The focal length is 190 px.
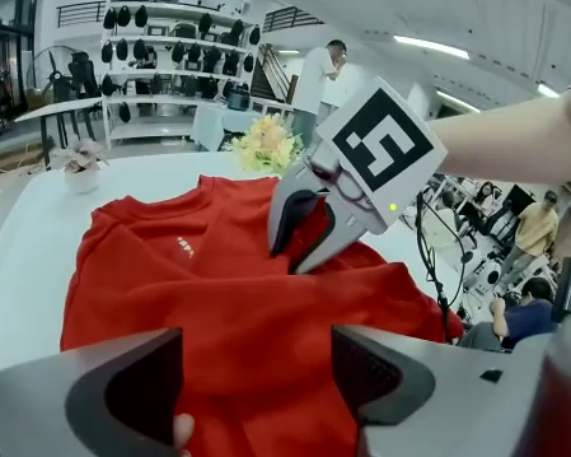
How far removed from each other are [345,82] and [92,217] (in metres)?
6.802

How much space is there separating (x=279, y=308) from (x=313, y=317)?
0.125 ft

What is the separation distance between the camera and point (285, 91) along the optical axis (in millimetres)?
5438

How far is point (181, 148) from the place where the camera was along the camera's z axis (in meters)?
2.335

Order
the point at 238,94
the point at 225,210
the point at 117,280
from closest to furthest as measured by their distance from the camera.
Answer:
the point at 117,280, the point at 225,210, the point at 238,94

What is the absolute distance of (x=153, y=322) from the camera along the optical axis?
0.121 metres

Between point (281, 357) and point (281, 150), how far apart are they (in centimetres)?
43.1

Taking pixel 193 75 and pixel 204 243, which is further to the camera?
pixel 193 75

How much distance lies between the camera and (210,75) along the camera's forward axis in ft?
6.774

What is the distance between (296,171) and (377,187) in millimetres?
85

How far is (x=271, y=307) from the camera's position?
15.5 cm

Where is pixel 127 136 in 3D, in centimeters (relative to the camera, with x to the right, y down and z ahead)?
(-208.1, -126.8, 193.3)

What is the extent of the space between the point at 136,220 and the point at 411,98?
5964 mm

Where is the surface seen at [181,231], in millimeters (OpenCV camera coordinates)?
(-133, 3, 224)

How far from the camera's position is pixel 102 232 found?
5.95 inches

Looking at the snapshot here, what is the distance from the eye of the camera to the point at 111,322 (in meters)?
0.105

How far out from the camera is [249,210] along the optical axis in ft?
0.904

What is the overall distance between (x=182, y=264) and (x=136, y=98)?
2.861 m

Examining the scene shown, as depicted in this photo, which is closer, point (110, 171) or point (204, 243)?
point (204, 243)

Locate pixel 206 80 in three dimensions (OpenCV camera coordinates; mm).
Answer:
(-1063, -2128, 2200)

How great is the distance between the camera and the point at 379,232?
6.41 inches

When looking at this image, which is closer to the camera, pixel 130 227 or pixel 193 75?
pixel 130 227

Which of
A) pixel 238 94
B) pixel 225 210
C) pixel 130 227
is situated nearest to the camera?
pixel 130 227
